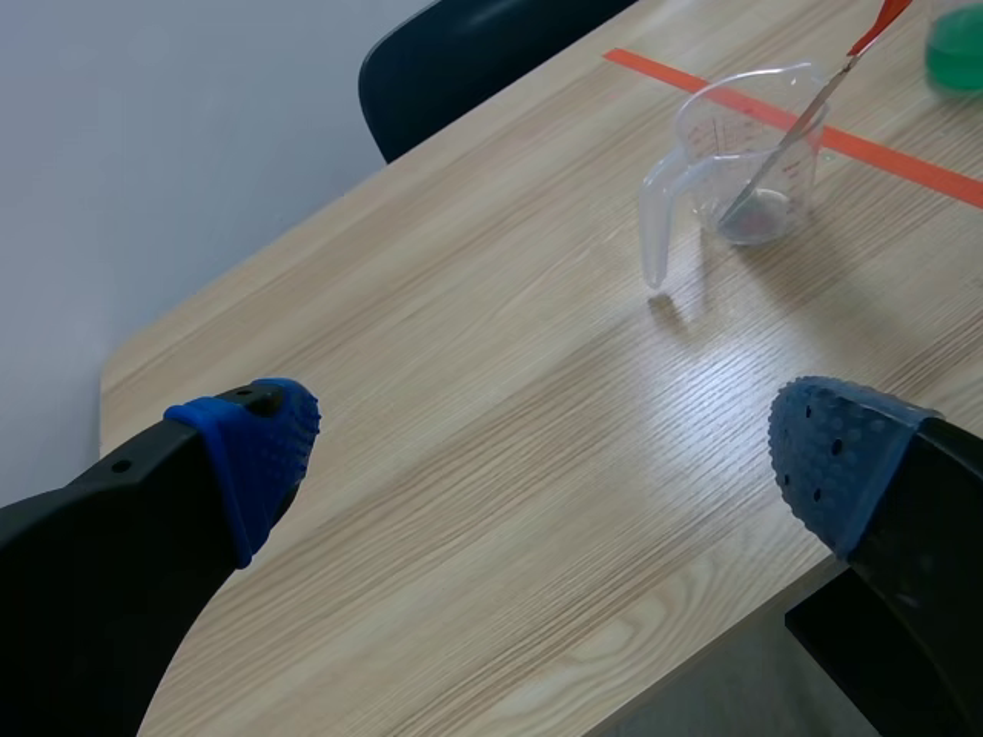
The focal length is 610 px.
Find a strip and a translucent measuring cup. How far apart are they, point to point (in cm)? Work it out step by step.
Strip: pixel (933, 177), depth ≈ 39.6 cm
Translucent measuring cup: pixel (731, 123), depth ≈ 41.6 cm
Difference across the image ≈ 13.4 cm
Depth difference = 41.6 - 39.6 = 2.0 cm
Straight-line distance = √(difference across the image² + depth difference²) = √(13.4² + 2.0²) = 13.5 cm
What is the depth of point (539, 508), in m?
0.359
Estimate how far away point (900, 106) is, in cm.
44.6
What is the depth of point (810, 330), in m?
0.363
